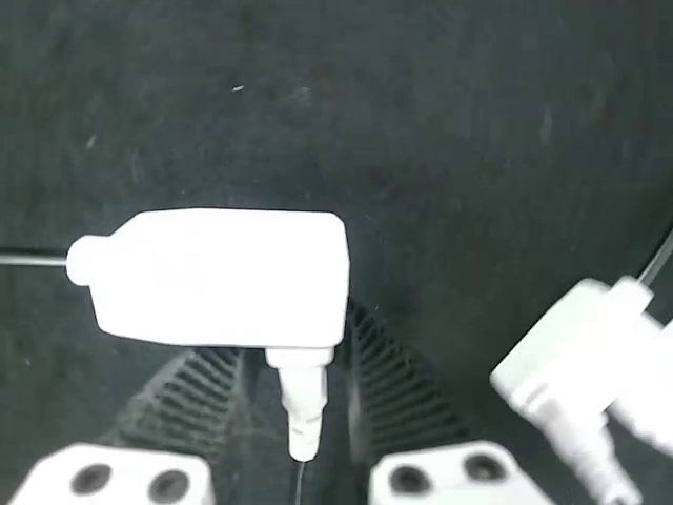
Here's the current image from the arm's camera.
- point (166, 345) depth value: 159 mm.
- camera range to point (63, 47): 137 mm.
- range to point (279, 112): 146 mm.
